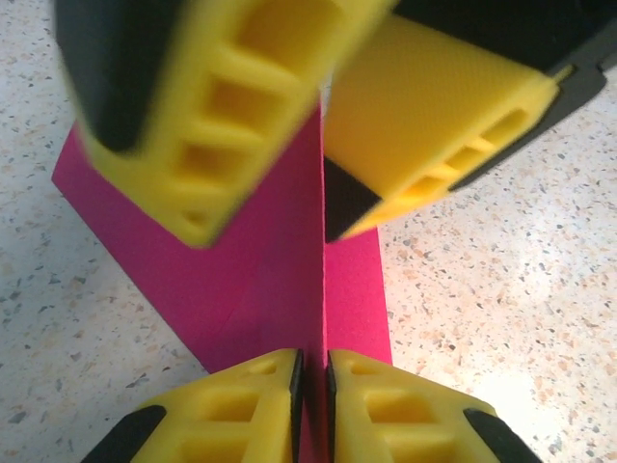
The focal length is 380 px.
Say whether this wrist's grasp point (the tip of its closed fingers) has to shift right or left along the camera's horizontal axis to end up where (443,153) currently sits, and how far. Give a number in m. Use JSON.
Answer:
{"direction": "right", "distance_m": 0.027}

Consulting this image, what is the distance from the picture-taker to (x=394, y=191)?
8.9cm

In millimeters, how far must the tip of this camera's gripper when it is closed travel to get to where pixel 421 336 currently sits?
62

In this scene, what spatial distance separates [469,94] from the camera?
0.071 metres

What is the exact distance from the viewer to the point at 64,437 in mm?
111

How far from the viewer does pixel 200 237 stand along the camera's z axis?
7.0 centimetres

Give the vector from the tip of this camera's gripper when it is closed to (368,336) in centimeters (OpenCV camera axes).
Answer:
(2.1, 0.5, 4.8)

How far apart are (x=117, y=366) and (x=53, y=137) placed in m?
0.107

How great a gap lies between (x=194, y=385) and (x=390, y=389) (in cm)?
3.8

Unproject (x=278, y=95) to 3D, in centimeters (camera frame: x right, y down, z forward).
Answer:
(-0.4, -1.7, 4.7)

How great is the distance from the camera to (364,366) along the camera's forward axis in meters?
0.080

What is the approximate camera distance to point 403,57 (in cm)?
7.6

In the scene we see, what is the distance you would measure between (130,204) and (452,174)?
0.112 meters

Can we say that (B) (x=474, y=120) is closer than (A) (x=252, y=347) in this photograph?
Yes

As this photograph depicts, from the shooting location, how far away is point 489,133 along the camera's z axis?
8.1cm

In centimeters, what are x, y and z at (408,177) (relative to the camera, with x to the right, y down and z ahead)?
(2.2, -1.2, 8.4)

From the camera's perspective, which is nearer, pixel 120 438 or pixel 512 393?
pixel 120 438

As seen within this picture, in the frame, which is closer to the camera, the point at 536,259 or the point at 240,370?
the point at 240,370

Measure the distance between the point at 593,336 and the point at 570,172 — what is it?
0.284 feet

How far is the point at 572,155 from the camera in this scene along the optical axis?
19.7 cm

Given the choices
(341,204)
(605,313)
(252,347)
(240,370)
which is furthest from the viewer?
(605,313)

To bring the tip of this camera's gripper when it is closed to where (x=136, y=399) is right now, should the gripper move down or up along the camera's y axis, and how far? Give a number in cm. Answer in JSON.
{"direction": "down", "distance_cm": 1.9}

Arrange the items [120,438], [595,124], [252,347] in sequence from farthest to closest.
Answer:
[595,124] → [252,347] → [120,438]

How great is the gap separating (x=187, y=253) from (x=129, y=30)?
108 mm

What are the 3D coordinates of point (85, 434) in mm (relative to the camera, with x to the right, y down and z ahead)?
(-67, 61, 112)

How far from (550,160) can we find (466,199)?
60 mm

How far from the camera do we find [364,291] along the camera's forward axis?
148 mm
